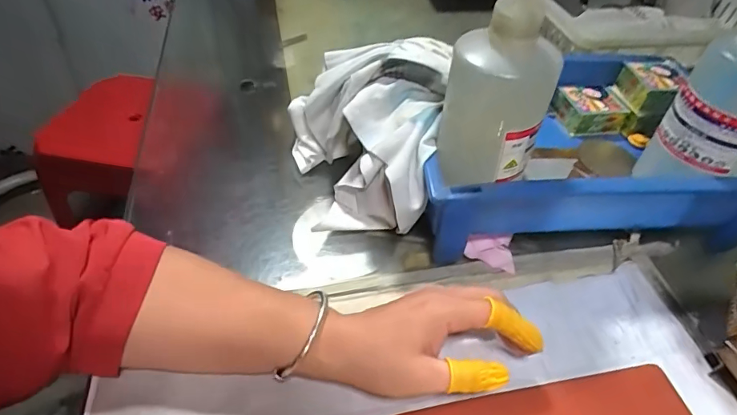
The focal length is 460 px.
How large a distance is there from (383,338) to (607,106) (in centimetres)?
35.5

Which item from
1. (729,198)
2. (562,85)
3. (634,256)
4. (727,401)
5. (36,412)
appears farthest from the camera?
(36,412)

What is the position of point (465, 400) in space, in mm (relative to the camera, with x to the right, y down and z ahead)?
(64, 128, 305)

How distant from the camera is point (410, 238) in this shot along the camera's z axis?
0.418 meters

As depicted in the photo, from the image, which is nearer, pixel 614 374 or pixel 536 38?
pixel 536 38

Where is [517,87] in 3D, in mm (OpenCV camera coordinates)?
(100, -80, 307)

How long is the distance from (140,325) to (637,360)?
1.133 feet

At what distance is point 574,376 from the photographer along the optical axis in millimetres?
321

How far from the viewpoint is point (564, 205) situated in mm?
348

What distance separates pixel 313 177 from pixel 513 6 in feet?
0.809

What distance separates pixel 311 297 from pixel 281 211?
0.132 meters

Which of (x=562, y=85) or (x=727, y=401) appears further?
(x=562, y=85)

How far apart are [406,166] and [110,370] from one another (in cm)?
24.6

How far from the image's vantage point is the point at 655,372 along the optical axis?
327 millimetres

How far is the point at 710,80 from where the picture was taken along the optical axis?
1.107 feet

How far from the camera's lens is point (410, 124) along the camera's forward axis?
1.183 feet

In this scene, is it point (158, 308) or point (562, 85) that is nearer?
point (158, 308)

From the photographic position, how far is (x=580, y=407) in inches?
11.96

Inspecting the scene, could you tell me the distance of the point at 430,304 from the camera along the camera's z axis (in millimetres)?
276

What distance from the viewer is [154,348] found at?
0.296 m

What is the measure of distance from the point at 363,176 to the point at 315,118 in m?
0.098

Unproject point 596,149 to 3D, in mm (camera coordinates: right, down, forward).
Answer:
(235, -60, 472)

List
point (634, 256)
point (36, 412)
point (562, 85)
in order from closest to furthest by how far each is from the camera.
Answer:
point (634, 256) → point (562, 85) → point (36, 412)
